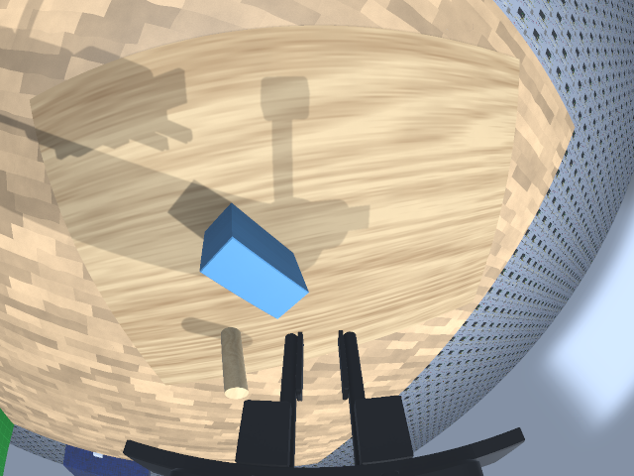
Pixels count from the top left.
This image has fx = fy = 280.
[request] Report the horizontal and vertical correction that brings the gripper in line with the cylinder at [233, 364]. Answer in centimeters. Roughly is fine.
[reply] That's 9 cm left and 14 cm down.
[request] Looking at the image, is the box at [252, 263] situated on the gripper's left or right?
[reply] Going by the photo, left.
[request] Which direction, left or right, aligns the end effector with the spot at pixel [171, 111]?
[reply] For the spot at pixel [171, 111], it's left.
